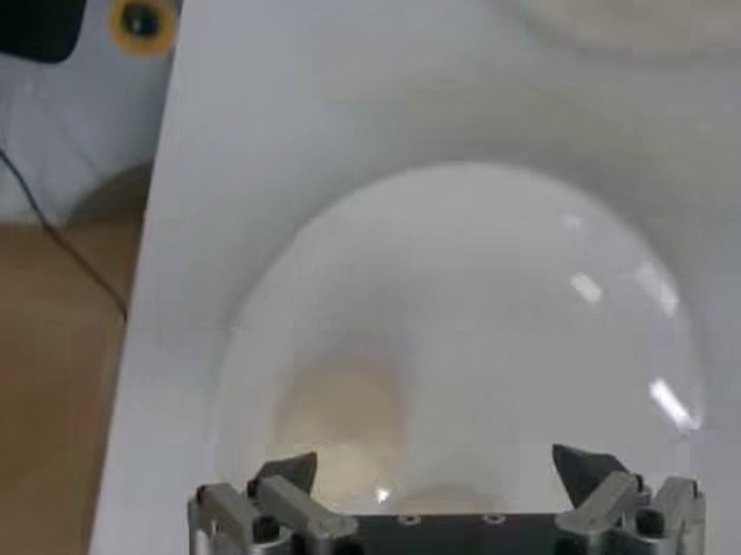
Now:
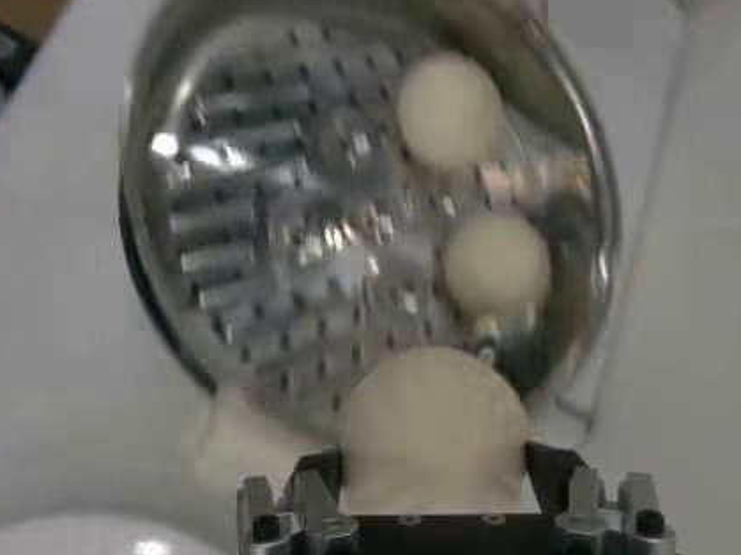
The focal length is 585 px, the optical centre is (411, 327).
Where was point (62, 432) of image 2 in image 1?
[402, 115]
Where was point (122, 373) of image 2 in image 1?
[450, 40]
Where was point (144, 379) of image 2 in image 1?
[474, 45]
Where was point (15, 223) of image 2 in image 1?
out of view
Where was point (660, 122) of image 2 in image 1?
out of view
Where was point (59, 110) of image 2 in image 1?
out of view
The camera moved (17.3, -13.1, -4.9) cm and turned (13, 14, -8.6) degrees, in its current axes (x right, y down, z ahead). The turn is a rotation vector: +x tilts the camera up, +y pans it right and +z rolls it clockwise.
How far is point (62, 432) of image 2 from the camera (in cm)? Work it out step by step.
Match in image 1: (402, 115)
Lens distortion: small
Without the rotation = (402, 115) rotated by (-13, -14, 8.6) degrees = (282, 243)
Shift in x = 282 - 62 = 220 px
Pixels from centre = 282 - 411 = -129 px
Depth = (focal length × move right - pixels from centre × move ahead) / shift = (585 × 17.3 - (-129) × (-4.9)) / 220 = (10120.5 - 632.1) / 220 = 9488.4 / 220 = 43.1 cm
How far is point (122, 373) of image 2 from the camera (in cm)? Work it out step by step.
Match in image 1: (450, 40)
Lens distortion: small
Without the rotation = (450, 40) rotated by (-13, -14, 8.6) degrees = (339, 187)
Shift in x = 339 - 122 = 217 px
Pixels from centre = 339 - 411 = -72 px
Depth = (focal length × move right - pixels from centre × move ahead) / shift = (585 × 17.3 - (-72) × (-4.9)) / 217 = (10120.5 - 352.8) / 217 = 9767.7 / 217 = 45.0 cm
